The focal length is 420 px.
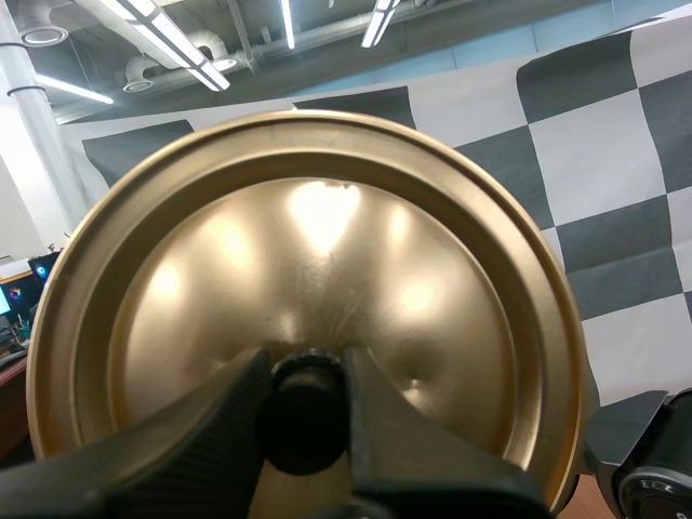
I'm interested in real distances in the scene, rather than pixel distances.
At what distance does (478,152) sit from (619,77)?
221mm

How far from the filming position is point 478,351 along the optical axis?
0.150 m

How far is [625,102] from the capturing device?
59.9 centimetres

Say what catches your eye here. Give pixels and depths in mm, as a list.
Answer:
- lid [315, 261]: 150 mm

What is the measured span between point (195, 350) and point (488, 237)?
0.109 meters

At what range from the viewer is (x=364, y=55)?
17.605 ft

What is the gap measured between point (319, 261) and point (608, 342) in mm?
665

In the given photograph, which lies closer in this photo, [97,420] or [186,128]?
[97,420]

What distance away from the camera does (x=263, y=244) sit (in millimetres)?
150

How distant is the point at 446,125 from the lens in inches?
24.69

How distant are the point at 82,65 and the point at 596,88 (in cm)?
522.3

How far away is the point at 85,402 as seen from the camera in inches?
5.52

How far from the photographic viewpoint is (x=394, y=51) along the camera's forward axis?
536.6 centimetres

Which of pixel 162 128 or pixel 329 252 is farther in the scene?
pixel 162 128

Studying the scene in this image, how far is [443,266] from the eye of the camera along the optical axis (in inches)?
5.96

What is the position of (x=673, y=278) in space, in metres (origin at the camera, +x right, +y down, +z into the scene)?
(0.486, 0.030, 0.633)

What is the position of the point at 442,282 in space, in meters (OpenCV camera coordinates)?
(0.032, 0.009, 0.151)

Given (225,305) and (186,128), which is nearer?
(225,305)
